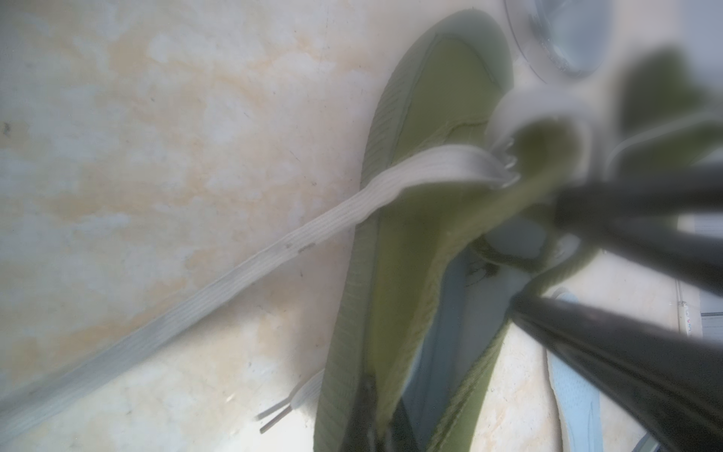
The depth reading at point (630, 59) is 13.2 in.
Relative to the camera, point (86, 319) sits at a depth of 4.0 in.
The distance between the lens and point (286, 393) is 5.4 in.
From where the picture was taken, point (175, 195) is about 4.6 in away.
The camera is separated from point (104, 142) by 4.2 in.
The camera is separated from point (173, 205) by 4.6 in.
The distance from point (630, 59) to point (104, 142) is 21.4 in.
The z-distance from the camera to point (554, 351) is 2.8 in.
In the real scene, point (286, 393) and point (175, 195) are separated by 4.3 in, point to point.
